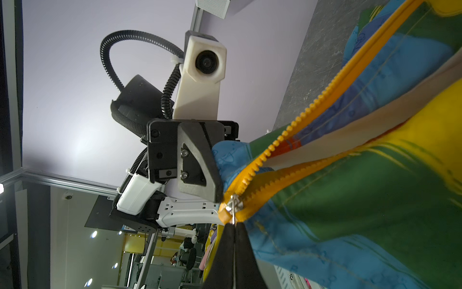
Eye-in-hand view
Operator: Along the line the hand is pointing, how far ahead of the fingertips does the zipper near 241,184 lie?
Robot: About 11 mm, forward only.
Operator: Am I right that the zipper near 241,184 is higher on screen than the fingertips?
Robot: Yes.
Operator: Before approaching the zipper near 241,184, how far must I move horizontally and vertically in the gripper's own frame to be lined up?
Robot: Move the gripper 6 mm right and 24 mm up.
